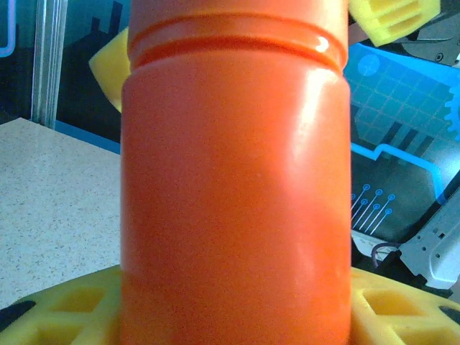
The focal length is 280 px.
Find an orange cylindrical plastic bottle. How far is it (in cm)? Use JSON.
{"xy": [235, 154], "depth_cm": 4.9}
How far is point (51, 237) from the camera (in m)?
0.397
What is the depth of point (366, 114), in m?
0.628
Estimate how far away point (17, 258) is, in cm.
35.3
